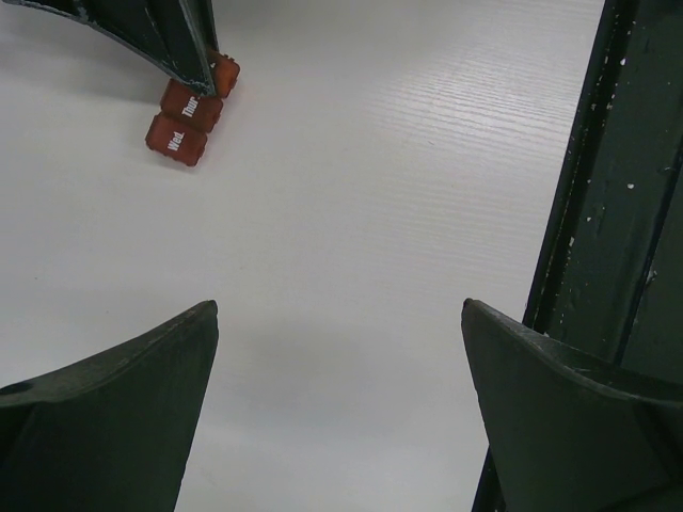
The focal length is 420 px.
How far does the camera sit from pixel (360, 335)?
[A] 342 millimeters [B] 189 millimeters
A
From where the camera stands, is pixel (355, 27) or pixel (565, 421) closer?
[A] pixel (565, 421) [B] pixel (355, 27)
A
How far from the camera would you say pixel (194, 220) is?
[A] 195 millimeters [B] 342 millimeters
B
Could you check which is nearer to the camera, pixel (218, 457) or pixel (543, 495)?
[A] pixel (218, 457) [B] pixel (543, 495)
B
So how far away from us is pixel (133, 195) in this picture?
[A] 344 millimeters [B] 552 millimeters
A
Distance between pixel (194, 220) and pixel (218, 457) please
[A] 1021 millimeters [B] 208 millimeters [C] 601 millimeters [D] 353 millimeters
B
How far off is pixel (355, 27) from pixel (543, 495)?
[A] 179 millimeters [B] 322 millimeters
B
